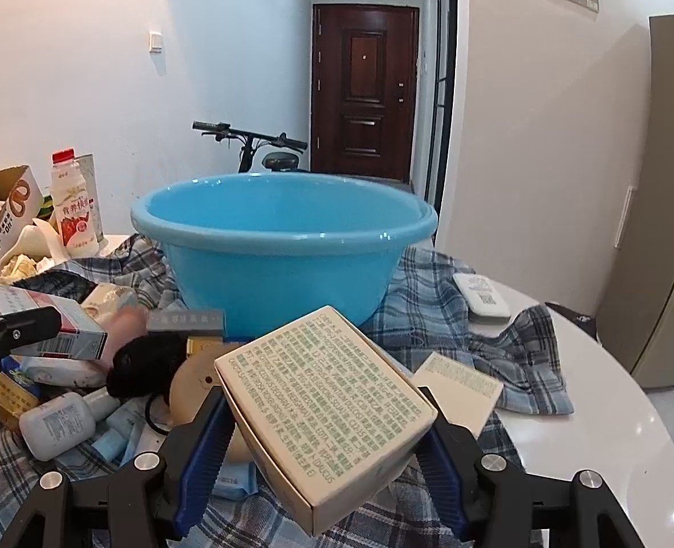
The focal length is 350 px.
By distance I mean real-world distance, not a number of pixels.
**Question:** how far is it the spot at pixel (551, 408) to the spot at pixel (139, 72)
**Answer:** 152.4 centimeters

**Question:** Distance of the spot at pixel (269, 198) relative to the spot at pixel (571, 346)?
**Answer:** 43.0 centimeters

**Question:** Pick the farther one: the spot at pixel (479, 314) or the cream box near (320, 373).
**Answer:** the spot at pixel (479, 314)

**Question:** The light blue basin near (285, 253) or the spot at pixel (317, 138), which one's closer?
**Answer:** the light blue basin near (285, 253)

